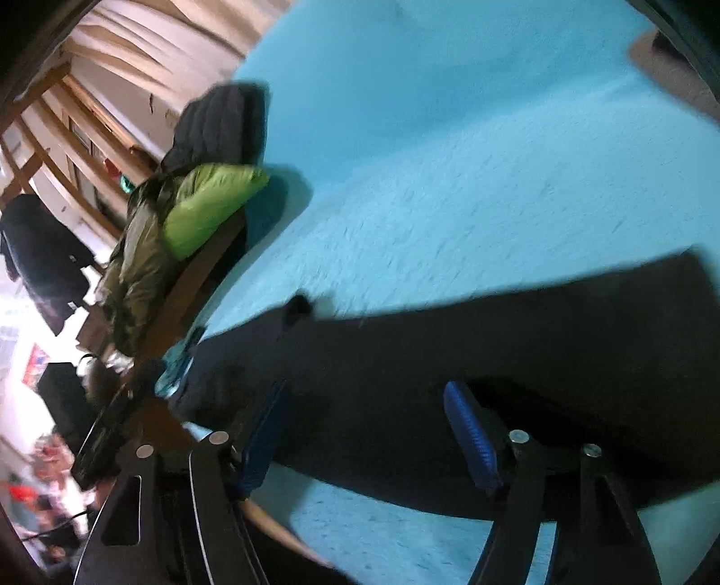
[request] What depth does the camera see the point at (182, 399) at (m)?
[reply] 0.323
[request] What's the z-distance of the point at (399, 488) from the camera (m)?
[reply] 0.117
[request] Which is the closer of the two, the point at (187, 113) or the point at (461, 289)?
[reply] point at (461, 289)
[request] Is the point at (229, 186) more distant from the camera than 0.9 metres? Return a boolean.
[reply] false
